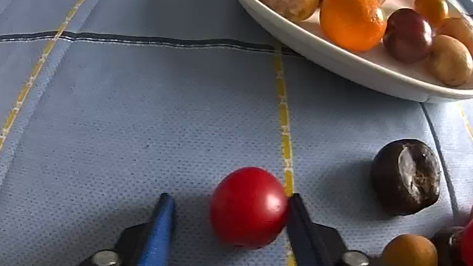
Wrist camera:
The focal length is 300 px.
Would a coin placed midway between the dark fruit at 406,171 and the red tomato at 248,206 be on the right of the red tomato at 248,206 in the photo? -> yes
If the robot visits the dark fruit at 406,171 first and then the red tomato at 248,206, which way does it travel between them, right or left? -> left
